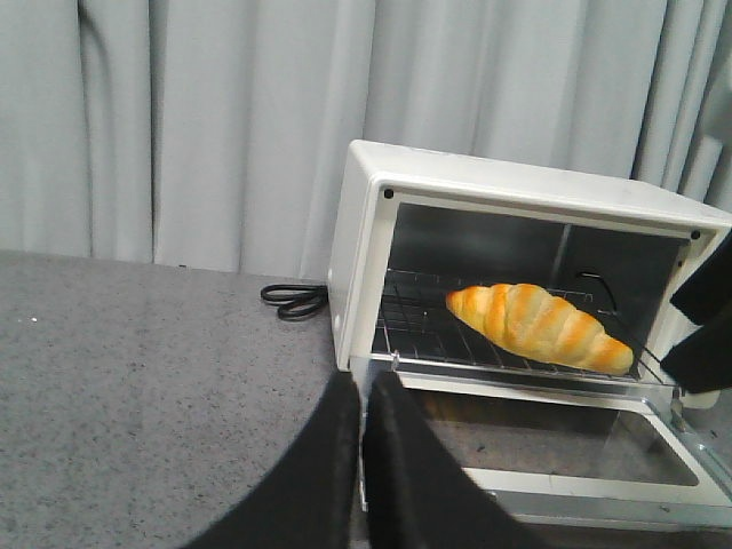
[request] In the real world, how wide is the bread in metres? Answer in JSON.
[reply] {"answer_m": 0.058}
